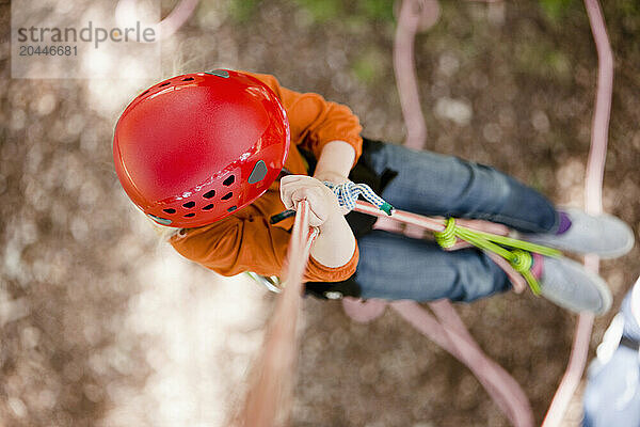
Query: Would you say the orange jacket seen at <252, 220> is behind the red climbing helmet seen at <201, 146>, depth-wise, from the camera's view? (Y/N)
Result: Y
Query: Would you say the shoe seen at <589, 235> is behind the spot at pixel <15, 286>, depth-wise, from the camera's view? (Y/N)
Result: N
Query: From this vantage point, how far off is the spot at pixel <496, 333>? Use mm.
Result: 1560mm
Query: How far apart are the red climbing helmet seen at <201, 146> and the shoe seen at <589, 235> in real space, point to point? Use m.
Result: 0.86m
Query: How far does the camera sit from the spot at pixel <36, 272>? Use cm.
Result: 157cm
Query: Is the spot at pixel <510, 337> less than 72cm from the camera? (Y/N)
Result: N
